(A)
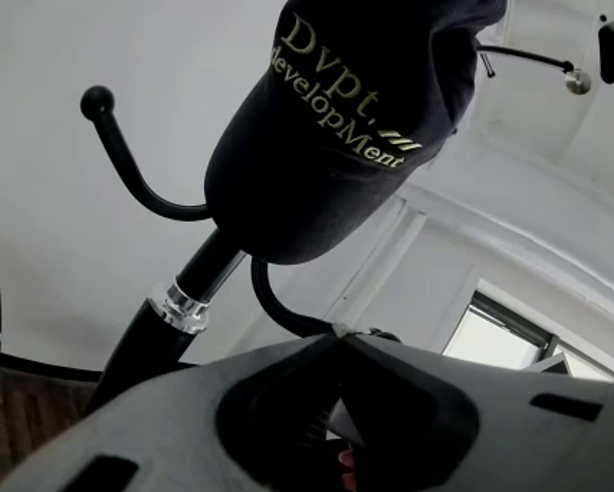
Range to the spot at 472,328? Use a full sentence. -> The spot at 472,328 appears at a camera distance of 4.8 feet.
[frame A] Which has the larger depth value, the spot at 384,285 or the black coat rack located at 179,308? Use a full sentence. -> Between the spot at 384,285 and the black coat rack located at 179,308, the object deeper in the scene is the spot at 384,285.
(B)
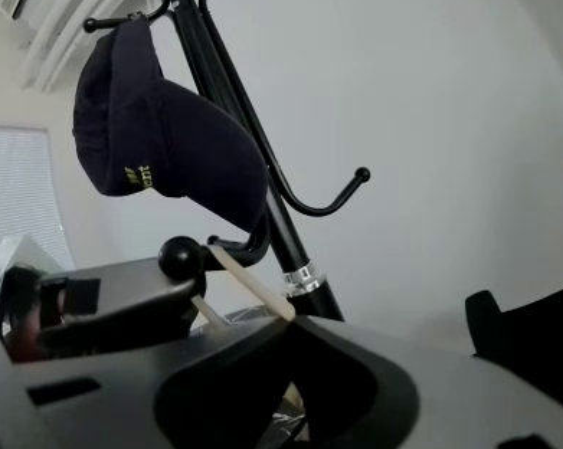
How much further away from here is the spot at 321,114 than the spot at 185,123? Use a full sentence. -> The front-to-back separation from the spot at 185,123 back to the spot at 321,114 is 2.0 feet.
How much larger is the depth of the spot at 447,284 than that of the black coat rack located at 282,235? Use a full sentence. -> The distance from the camera to the spot at 447,284 exceeds that to the black coat rack located at 282,235 by 1.7 feet.
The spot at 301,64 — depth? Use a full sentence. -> Along the camera's viewing axis, the spot at 301,64 is 2.3 feet out.
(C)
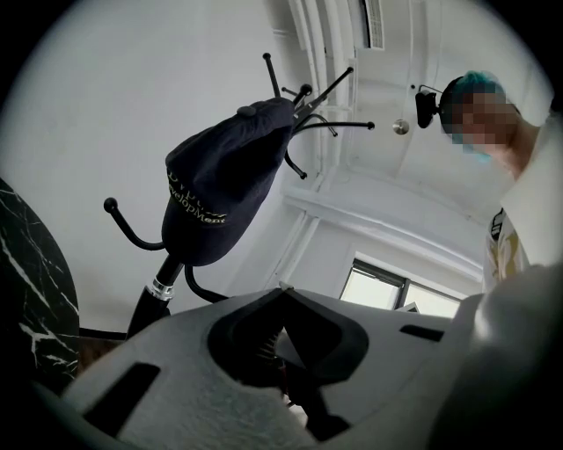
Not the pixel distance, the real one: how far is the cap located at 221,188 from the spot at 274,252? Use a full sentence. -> The vector from the cap located at 221,188 to the spot at 274,252 has a length of 5.0 feet.
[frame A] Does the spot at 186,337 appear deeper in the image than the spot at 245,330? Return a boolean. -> false
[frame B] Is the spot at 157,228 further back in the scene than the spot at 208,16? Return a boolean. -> true
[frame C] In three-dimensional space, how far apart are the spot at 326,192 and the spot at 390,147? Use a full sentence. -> The Euclidean distance from the spot at 326,192 to the spot at 390,147 measures 4.3 feet.
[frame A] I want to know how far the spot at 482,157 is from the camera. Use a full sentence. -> The spot at 482,157 has a depth from the camera of 4.9 feet.
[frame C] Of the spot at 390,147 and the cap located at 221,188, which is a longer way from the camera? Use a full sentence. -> Of the spot at 390,147 and the cap located at 221,188, the one farther from the camera is the spot at 390,147.
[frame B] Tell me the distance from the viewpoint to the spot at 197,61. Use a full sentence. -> The spot at 197,61 is at a depth of 0.6 feet.
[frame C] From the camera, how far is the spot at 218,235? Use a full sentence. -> The camera depth at the spot at 218,235 is 0.5 feet.
